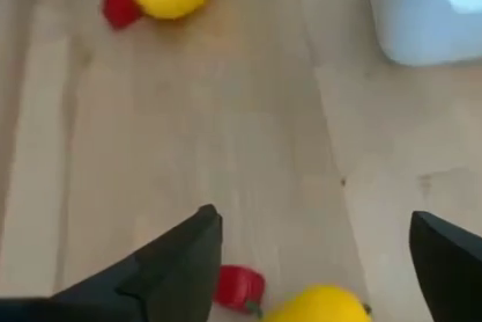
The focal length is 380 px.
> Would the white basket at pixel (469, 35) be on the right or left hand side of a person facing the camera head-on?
left
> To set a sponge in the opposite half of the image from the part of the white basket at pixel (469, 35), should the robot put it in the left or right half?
left
